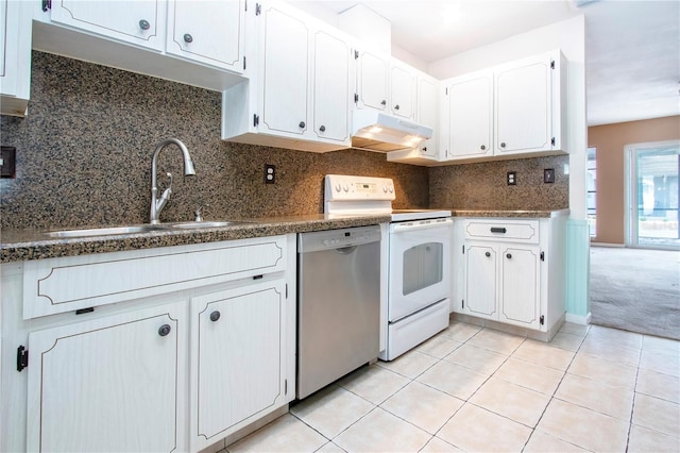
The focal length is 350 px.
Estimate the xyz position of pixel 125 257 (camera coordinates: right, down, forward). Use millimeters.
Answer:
(-640, 94, 1034)

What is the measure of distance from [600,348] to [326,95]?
249 cm

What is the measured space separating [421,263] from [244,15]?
5.91 ft

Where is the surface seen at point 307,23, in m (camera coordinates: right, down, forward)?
(-0.19, -1.16, 1.98)

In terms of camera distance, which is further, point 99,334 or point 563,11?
point 563,11

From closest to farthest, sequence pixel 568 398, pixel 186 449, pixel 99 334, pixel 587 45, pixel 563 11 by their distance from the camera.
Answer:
pixel 99 334 → pixel 186 449 → pixel 568 398 → pixel 563 11 → pixel 587 45

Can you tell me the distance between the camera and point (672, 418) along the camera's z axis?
158 cm

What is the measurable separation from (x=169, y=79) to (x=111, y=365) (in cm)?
137

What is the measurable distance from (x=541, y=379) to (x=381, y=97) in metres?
2.05

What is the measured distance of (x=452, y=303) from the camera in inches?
114

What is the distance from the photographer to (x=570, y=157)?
2.82 m

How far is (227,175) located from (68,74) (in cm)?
81

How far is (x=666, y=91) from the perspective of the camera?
497 cm

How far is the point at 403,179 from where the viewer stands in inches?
132

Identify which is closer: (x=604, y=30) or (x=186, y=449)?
(x=186, y=449)

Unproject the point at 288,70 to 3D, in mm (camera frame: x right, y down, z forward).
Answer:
(-283, -854, 1898)

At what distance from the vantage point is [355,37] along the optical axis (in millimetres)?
2443

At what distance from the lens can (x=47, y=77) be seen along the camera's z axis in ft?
4.62

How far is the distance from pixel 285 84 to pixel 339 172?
3.03ft

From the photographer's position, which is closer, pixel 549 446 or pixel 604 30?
pixel 549 446

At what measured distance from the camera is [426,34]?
9.86ft

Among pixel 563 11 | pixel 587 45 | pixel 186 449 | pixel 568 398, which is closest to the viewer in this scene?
pixel 186 449

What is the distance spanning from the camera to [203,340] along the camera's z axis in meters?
1.23
